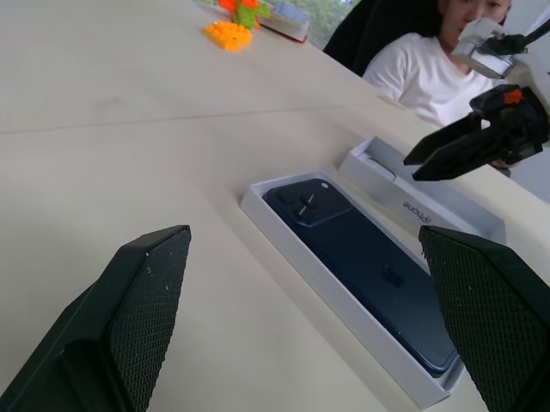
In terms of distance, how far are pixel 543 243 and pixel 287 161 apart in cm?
37.4

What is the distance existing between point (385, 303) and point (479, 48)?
0.210 m

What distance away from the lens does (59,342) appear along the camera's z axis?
0.180 feet

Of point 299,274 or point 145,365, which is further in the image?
point 299,274

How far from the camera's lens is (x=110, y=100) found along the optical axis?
0.276 m

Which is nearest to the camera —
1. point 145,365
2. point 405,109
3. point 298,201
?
point 145,365

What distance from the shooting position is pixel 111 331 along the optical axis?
0.057 meters

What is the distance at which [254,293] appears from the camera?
193mm

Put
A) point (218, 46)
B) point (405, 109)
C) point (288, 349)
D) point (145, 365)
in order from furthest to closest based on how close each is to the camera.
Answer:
point (405, 109) → point (218, 46) → point (288, 349) → point (145, 365)

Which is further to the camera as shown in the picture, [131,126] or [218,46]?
[218,46]

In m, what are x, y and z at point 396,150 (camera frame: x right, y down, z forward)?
(0.145, -0.067, 0.399)

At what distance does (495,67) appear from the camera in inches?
10.21

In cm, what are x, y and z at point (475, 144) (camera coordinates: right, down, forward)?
(16.5, -5.2, 27.4)

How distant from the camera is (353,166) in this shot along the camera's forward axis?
0.347m

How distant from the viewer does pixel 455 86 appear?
3.036 feet

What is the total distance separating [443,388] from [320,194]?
0.150 meters

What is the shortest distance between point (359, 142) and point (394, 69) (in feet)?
1.972

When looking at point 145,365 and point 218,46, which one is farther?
point 218,46

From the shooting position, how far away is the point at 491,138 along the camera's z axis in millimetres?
268

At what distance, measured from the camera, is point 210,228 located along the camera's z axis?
21.7cm

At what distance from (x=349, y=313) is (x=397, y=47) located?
3.034 feet

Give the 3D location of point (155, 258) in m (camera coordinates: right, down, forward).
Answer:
(-0.027, 0.012, 0.076)

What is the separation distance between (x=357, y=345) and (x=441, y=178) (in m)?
0.183
